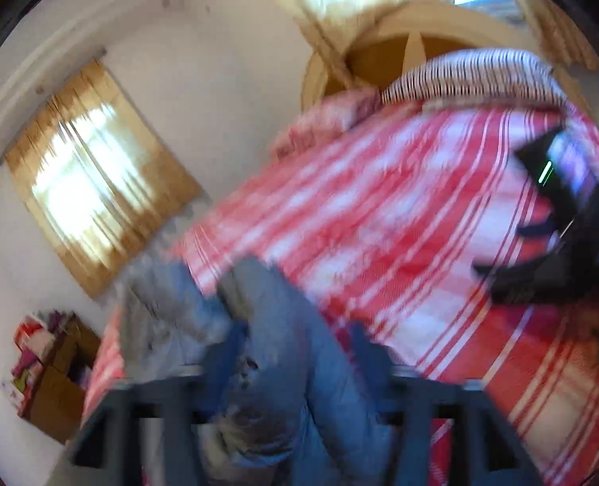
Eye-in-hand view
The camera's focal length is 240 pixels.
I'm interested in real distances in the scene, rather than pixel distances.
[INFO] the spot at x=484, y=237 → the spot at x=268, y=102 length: 2.242 metres
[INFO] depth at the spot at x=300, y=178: 0.767 metres
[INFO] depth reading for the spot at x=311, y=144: 1.078 metres
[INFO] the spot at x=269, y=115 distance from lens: 2.131 metres
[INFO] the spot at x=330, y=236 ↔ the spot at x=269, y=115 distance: 2.159 metres
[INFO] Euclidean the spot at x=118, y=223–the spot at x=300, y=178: 1.777 metres
